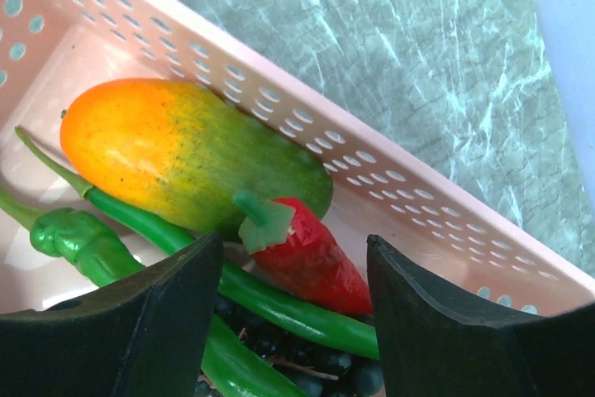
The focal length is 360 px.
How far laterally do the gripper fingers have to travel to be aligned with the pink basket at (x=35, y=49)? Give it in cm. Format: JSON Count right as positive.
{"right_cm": -11.4}
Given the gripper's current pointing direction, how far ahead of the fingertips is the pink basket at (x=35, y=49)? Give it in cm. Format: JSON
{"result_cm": 6.9}
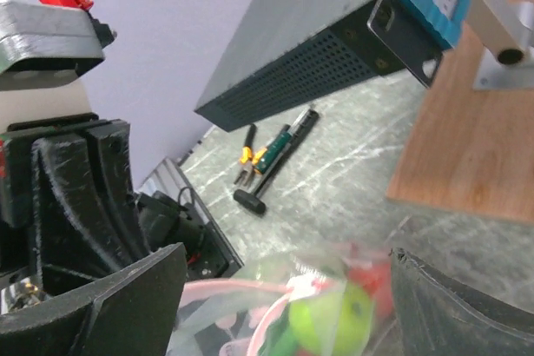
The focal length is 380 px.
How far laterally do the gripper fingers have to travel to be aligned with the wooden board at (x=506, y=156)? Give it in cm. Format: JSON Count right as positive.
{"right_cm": 24.1}
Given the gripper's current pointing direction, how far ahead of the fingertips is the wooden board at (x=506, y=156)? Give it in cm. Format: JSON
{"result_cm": 24.0}
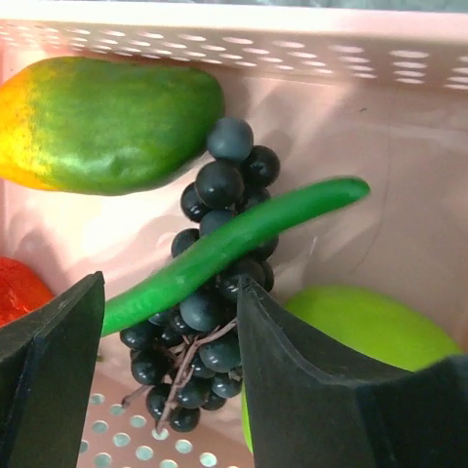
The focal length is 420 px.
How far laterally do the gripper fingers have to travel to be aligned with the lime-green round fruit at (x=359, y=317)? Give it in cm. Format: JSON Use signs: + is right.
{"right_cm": 7.1}
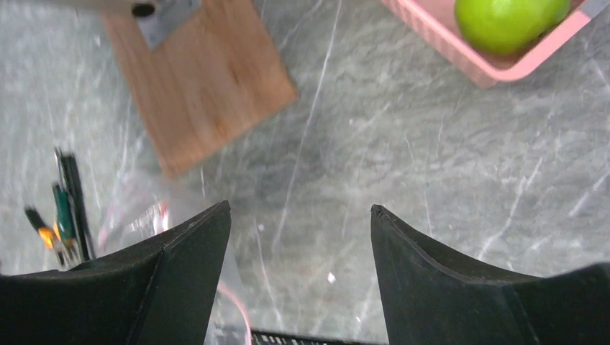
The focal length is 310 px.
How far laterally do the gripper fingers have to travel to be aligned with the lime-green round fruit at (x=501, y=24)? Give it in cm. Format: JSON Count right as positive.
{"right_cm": 15.3}
